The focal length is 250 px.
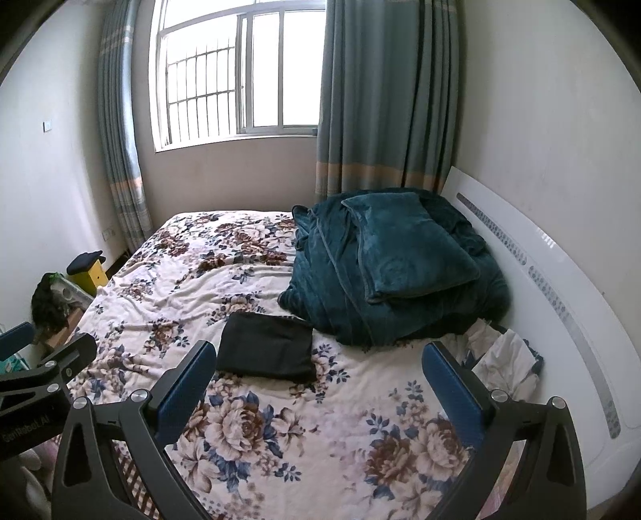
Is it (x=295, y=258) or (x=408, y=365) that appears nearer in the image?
(x=408, y=365)

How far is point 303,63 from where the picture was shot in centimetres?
123.1

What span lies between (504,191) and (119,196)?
2717 millimetres

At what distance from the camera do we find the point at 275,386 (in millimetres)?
678

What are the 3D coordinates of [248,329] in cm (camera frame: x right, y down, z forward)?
(-25.8, 20.2, 82.0)

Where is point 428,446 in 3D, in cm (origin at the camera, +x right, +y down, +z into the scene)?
(30.0, 49.2, 51.1)

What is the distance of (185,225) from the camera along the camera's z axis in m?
1.443

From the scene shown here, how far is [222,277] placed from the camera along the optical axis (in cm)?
104.9

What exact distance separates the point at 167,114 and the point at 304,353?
85.05 inches

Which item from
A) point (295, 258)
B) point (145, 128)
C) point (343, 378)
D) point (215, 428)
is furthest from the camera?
point (145, 128)

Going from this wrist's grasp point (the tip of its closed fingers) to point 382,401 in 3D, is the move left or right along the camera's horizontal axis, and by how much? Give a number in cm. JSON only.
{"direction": "right", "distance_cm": 18.1}

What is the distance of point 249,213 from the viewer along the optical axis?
5.103 ft

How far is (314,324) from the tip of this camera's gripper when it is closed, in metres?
0.753

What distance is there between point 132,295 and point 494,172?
188.1 centimetres

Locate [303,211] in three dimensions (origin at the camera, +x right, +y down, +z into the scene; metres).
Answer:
(-0.104, -0.347, 1.390)

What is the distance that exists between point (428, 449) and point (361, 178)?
1536 mm

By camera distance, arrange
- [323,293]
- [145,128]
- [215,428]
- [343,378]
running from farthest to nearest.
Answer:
[145,128] → [323,293] → [343,378] → [215,428]

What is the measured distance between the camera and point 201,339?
78.3 cm

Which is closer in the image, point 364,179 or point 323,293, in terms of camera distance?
point 323,293

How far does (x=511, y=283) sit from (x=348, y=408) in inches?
30.67

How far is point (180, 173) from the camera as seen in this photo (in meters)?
1.639

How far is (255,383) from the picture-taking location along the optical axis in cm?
67.9

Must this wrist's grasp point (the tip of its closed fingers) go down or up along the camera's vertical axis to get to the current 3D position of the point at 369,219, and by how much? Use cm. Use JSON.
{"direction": "up", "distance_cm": 26.4}

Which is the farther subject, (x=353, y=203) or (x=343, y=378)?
(x=353, y=203)

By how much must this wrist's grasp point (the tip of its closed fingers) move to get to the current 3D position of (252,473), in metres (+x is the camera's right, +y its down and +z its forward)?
(-0.178, 0.478, 0.318)

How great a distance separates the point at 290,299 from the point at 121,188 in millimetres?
1839

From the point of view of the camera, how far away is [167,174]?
5.361 ft
